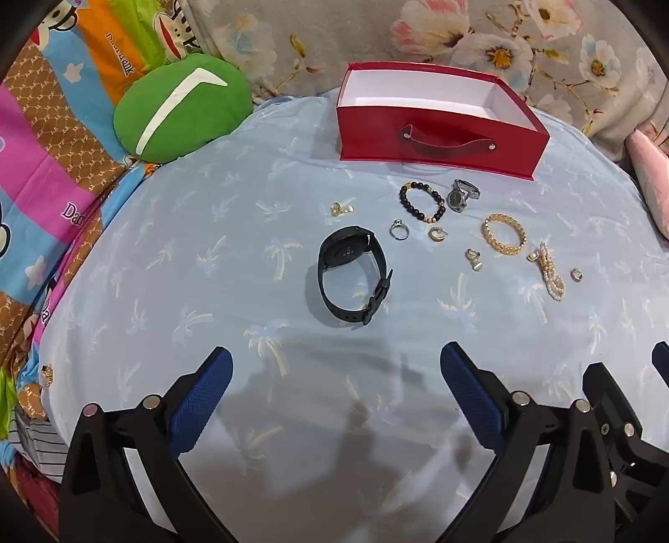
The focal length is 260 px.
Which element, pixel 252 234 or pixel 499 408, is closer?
pixel 499 408

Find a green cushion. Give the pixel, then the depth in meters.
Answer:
(181, 109), 0.427 meters

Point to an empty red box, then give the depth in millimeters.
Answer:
(439, 139), 306 millimeters

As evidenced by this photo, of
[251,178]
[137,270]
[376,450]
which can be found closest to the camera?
[376,450]

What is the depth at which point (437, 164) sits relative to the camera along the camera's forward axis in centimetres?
34.0

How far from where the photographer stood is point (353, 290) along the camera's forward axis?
22.9 centimetres

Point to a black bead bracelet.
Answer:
[421, 201]

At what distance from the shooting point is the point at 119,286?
0.263 meters

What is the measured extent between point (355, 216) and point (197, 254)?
0.193 metres

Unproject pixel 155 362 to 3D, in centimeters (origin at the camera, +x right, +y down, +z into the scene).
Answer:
(-17.7, 9.0, 19.9)

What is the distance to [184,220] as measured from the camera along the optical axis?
1.059 feet

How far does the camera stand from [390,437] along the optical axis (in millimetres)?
153

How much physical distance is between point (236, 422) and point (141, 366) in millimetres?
126

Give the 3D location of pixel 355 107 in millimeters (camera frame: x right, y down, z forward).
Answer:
(27, -215, 288)

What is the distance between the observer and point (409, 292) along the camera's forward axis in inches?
8.75

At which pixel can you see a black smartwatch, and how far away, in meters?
(353,275), 0.239 meters

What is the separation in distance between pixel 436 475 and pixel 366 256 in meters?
0.204

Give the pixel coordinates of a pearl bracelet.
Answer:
[548,272]

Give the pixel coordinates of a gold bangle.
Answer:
(504, 233)

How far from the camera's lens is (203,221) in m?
0.314

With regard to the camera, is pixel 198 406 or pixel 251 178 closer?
pixel 198 406

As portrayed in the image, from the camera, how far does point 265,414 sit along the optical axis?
17.0 centimetres

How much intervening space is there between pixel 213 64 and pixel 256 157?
1.235 ft
